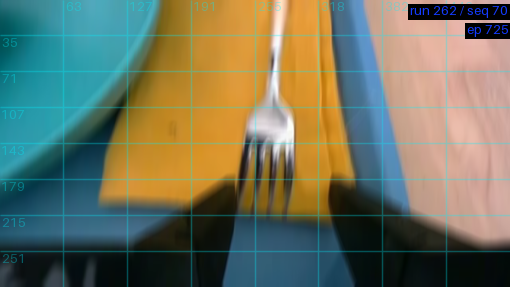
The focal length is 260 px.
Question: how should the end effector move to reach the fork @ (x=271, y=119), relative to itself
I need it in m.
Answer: 0.003 meters left, 0.022 meters up and 0.030 meters forward in the hand's frame.

